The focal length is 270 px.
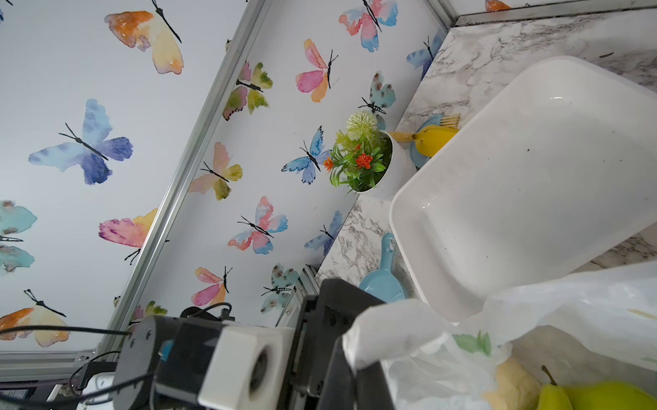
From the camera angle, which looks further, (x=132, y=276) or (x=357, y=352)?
(x=132, y=276)

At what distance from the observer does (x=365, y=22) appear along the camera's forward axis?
593mm

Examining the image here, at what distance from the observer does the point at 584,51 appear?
0.383m

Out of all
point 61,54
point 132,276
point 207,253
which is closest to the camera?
point 61,54

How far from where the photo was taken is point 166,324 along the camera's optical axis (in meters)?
0.179

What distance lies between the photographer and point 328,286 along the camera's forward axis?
17.2cm

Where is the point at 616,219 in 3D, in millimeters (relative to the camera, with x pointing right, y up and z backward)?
(356, -17, -301)

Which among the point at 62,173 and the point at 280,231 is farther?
the point at 280,231

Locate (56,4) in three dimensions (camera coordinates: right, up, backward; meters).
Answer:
(-0.402, 0.278, -0.423)

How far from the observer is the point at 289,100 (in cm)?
60.1

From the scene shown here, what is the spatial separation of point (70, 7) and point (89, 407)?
0.513 m

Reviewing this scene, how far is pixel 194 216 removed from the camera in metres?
0.613

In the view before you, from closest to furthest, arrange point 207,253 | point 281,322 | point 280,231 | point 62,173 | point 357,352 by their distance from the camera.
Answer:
point 357,352 → point 62,173 → point 207,253 → point 280,231 → point 281,322

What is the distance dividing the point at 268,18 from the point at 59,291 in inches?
25.28

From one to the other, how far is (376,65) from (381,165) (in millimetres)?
312

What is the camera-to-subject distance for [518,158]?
1.348ft

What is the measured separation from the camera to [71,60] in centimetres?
45.2

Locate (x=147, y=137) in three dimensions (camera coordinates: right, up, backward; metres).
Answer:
(-0.341, 0.121, -0.529)

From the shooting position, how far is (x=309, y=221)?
743 mm

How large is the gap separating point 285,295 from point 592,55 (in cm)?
82.6

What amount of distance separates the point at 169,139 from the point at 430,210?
52.9 cm

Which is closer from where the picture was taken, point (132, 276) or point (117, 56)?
point (117, 56)

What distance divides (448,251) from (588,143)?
0.245 meters
